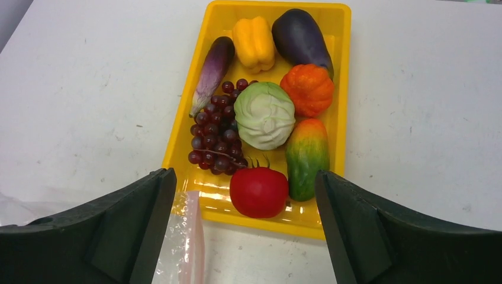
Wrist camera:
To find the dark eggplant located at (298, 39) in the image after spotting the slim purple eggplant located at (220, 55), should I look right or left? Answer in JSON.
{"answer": "right"}

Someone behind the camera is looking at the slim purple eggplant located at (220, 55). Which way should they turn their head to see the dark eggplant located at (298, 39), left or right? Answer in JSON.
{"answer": "right"}

